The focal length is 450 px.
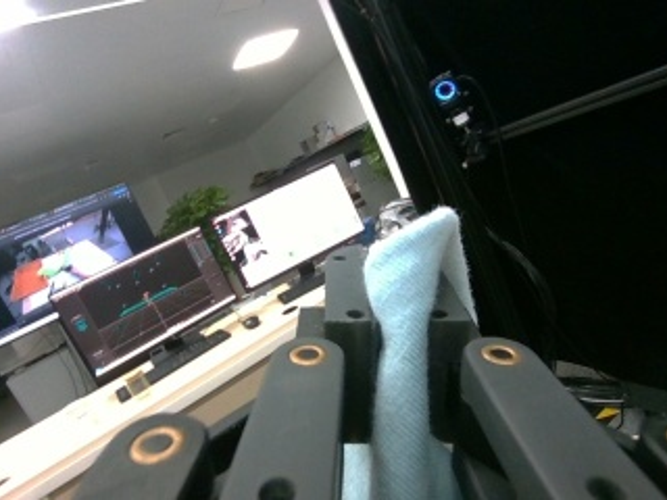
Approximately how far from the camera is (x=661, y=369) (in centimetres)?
129.7

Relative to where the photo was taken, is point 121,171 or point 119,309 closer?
point 119,309

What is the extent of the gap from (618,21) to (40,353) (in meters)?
5.392

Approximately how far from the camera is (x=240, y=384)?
5.038 feet

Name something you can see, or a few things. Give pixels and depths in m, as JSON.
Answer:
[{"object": "long desk", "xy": [107, 401], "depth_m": 1.646}]

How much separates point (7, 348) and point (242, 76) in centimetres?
381.7

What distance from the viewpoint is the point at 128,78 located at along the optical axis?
4.228 m

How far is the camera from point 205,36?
421.6cm

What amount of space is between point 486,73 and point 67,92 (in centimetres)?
399.1

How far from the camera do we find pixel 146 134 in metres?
5.494

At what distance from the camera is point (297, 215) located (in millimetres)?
2040

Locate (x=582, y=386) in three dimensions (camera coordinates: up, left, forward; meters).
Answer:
(-0.495, -0.904, 1.617)

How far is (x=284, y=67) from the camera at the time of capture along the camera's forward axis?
18.807 ft

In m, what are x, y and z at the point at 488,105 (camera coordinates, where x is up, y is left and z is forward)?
(0.422, -0.452, 1.307)

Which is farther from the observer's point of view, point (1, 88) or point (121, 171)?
point (121, 171)

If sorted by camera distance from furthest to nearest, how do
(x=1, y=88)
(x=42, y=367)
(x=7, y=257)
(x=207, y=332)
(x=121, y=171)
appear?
(x=121, y=171) → (x=42, y=367) → (x=7, y=257) → (x=1, y=88) → (x=207, y=332)

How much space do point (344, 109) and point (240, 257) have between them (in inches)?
193.97

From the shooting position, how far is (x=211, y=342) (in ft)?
5.725
